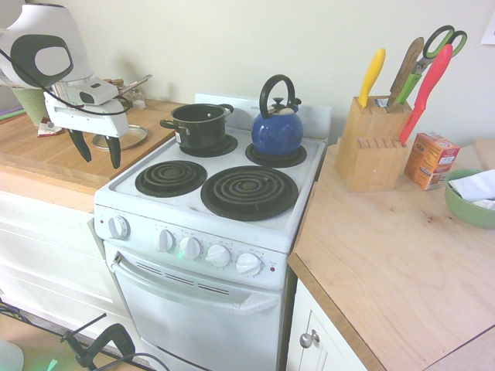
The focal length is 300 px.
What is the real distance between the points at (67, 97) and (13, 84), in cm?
9.6
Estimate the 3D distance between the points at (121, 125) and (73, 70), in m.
0.13
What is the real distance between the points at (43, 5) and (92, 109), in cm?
18.9
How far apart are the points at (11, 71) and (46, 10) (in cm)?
12.9
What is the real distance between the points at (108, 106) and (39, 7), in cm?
19.2
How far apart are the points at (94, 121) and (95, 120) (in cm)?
0.4
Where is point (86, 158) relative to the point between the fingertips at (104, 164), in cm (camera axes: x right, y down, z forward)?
-4.2, -1.3, -0.4
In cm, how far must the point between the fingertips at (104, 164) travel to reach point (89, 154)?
4.5
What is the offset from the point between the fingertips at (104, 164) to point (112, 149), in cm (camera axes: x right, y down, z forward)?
4.7, -3.0, -5.8
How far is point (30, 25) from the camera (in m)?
0.51
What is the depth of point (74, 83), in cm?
59.9
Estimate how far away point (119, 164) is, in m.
0.74
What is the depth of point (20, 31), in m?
0.49
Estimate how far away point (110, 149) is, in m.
0.70
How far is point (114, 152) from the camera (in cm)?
70.6
